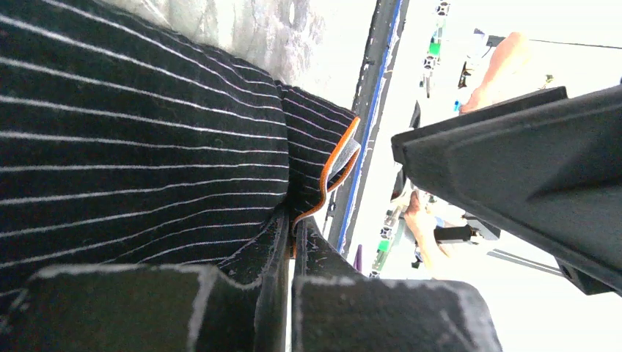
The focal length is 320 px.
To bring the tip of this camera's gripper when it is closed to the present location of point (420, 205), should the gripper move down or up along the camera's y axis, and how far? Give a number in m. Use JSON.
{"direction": "down", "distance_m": 0.069}

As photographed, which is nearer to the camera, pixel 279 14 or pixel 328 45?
pixel 279 14

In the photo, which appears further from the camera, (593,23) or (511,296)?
(511,296)

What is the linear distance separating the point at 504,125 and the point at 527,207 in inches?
0.93

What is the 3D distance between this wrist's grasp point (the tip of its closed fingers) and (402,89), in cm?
41.5

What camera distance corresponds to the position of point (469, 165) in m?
0.088

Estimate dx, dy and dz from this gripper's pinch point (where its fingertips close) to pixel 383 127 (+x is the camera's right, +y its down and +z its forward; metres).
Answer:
(0.101, -0.084, 0.263)

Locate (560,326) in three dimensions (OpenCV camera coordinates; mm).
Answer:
(1614, 960, 2023)

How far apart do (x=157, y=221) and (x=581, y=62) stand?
8.503ft

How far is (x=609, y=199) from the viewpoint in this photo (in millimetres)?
80

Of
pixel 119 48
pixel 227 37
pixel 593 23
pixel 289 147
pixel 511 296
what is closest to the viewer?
pixel 119 48

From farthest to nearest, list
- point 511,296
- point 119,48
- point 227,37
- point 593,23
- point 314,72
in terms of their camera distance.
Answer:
point 511,296 → point 593,23 → point 314,72 → point 227,37 → point 119,48

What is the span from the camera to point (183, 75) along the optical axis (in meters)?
0.082

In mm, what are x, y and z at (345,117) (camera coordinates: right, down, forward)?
(14, -25, 130)

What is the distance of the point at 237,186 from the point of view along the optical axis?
0.109 m

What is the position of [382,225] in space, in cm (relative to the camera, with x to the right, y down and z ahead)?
(17.6, 11.5, 77.0)

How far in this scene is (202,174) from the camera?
95mm

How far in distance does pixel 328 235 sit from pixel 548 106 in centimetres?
24.7

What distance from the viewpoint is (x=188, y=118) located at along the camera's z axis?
8.6cm

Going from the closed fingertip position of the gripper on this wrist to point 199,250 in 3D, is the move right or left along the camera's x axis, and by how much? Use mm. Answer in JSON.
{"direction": "left", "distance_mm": 30}

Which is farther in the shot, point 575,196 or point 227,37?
point 227,37

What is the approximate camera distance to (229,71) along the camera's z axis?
9.8cm

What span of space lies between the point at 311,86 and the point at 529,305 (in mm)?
2584

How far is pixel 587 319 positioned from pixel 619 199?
8.830 ft

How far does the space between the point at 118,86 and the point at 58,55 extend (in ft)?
0.039

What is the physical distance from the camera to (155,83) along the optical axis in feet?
0.249

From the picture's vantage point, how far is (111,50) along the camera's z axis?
6.6cm
